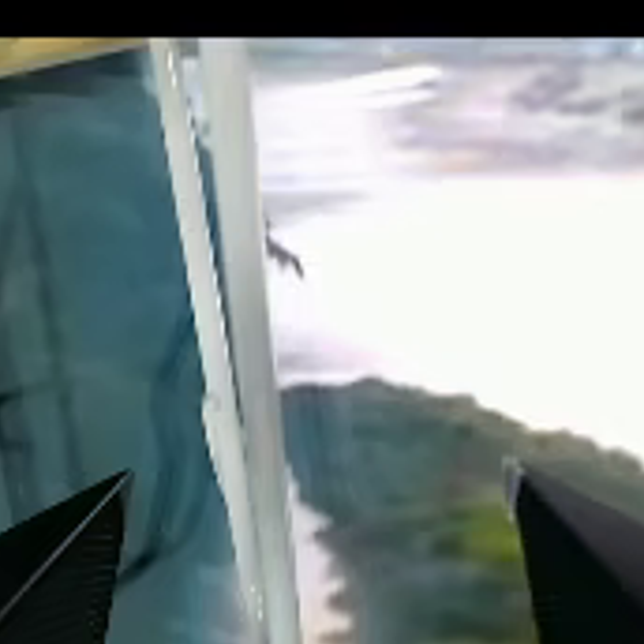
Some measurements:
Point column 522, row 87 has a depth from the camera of 18.0 cm.
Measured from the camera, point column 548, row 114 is 17.9 cm away.
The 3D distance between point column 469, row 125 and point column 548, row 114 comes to 1.6 cm.
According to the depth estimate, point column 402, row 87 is 19.1 cm from the camera.
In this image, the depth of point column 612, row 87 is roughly 17.3 cm.
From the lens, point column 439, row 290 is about 19.6 cm away.
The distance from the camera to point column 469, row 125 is 18.6 cm.
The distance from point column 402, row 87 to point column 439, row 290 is 4.3 cm.
